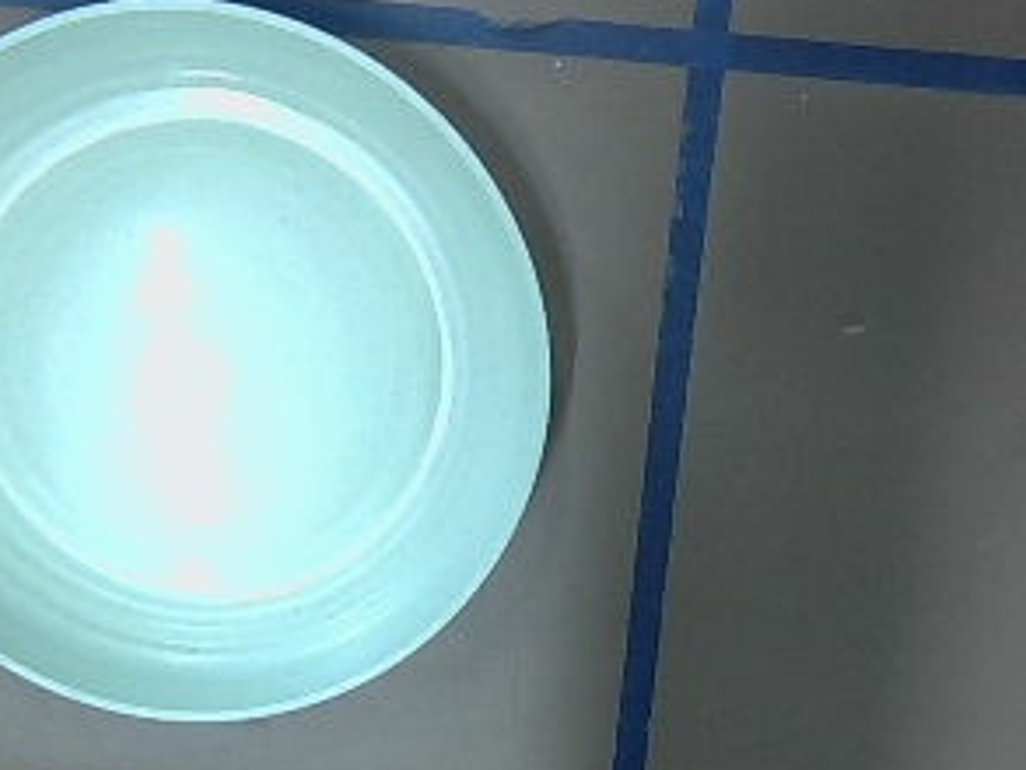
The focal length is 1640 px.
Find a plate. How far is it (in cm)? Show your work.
Pixel: (183, 348)
Edge pixels: (182, 1), (182, 719)
Span in the image = 719 − 1 = 718 px
Physical span ≈ 19.7 cm
Depth = focal length × physical span / span in the image = 1640 × 19.7 / 718 = 45.0 cm
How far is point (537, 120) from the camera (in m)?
0.452
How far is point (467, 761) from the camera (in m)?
0.501
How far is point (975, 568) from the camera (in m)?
0.489
